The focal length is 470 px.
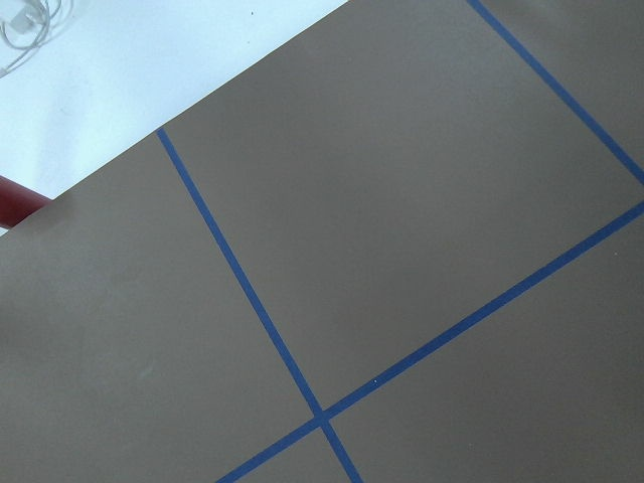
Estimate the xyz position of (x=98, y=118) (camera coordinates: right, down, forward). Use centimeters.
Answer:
(-35.6, -19.9, 74.1)

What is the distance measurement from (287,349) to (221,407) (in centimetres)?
9.1

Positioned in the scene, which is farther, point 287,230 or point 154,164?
point 154,164

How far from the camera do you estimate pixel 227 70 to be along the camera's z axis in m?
0.715

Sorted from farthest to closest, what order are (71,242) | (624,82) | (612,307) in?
(71,242), (624,82), (612,307)

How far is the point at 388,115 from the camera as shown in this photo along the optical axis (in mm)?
538

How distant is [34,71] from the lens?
0.792 metres

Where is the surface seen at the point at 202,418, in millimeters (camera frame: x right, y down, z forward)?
(-126, 185, 494)

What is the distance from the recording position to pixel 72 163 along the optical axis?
0.730 meters

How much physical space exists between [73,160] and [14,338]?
299mm

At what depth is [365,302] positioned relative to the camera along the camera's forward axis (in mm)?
491

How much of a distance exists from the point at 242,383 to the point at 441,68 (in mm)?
418

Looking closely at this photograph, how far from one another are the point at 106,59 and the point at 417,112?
0.541 meters

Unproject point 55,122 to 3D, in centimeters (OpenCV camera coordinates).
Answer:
(-43.1, -19.7, 75.5)

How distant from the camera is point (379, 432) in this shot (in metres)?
0.458

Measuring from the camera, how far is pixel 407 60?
0.550 m

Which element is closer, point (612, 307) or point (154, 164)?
point (612, 307)

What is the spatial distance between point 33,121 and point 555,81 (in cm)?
77.3

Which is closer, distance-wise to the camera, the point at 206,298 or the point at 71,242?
the point at 206,298

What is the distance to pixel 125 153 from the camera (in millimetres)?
594

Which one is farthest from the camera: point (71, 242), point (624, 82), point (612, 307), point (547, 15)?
point (71, 242)

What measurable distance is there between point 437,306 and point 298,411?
17.8 cm

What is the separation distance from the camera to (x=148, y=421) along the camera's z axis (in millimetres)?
504
